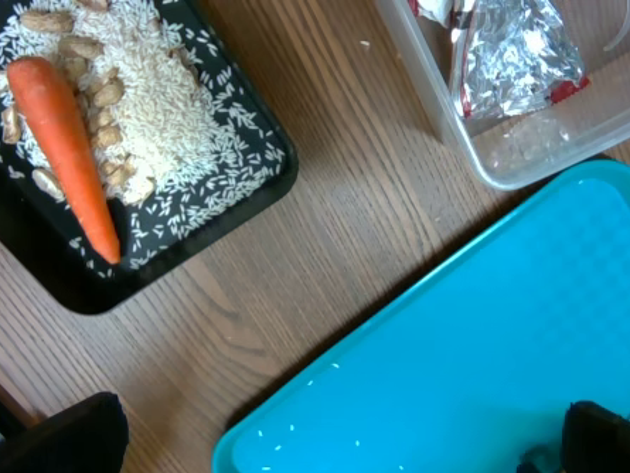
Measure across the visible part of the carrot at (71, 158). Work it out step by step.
Real size ~ 2.7 cm
Opposite edges: (53, 169), (93, 147)
Apparent size = sqrt((93 - 53)**2 + (169 - 147)**2) = 46 px
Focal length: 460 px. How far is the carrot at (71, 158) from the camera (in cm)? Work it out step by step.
Distance = focal length * real size / apparent size = 460 * 2.7 / 46 = 27.0 cm
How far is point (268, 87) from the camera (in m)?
0.307
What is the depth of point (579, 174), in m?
0.335
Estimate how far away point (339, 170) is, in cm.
32.7
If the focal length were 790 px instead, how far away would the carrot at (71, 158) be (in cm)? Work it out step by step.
Distance = focal length * real size / apparent size = 790 * 2.7 / 46 = 46.4 cm
